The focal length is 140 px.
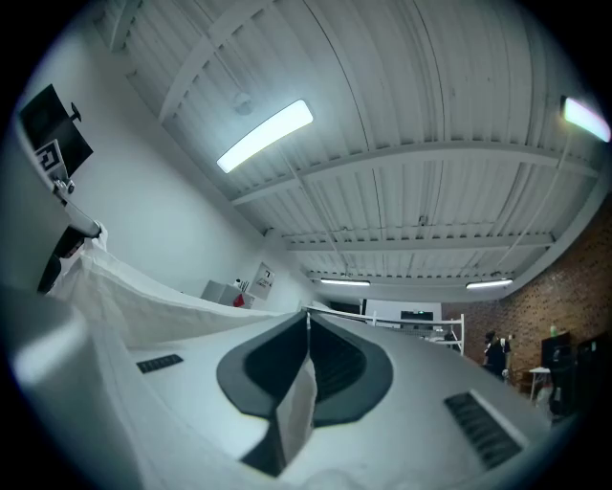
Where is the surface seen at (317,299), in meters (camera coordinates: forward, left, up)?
(4.704, -0.358, -1.891)

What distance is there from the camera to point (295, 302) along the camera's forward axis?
3.656 metres

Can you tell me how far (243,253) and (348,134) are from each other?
2315mm

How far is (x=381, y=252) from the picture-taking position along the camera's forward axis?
2.191m

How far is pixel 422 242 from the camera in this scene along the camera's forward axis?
1883 mm

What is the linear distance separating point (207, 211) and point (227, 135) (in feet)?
3.601

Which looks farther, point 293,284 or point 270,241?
point 293,284

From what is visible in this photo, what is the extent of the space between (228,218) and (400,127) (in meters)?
2.531

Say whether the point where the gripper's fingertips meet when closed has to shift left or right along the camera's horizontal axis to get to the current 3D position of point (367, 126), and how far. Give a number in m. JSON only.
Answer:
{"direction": "right", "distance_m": 0.541}

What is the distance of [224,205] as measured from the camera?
2106 mm

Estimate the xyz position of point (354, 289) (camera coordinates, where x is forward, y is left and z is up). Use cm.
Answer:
(389.0, -134.0, -131.0)

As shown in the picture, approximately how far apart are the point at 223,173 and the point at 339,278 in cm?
363.2

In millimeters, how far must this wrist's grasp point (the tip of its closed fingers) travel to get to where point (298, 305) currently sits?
4068

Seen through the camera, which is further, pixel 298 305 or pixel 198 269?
pixel 298 305

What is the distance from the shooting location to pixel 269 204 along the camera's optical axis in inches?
90.79

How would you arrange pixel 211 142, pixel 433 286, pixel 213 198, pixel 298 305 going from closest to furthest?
pixel 211 142 < pixel 213 198 < pixel 433 286 < pixel 298 305

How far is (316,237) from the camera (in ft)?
9.006

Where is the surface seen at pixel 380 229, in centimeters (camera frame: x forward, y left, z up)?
(203.1, -110.1, 22.1)

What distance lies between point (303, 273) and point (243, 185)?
9.461 ft

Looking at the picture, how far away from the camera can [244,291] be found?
84.05 inches

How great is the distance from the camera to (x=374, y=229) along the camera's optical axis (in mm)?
2068

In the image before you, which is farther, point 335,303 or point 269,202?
point 335,303

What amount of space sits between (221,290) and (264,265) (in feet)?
3.447

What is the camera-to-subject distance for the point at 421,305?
3912 millimetres

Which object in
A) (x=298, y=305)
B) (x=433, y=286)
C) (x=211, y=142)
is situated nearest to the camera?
(x=211, y=142)

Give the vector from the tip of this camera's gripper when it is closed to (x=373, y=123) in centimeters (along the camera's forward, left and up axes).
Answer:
(86.6, -58.3, 110.1)

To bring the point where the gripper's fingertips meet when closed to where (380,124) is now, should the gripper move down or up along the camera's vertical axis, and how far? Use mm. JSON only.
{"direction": "up", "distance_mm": 1090}
